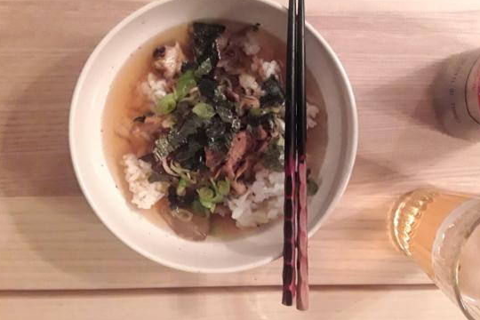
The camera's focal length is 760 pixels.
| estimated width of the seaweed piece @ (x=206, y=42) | 1.6 centimetres |
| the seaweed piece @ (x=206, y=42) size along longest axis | 3.1 centimetres |
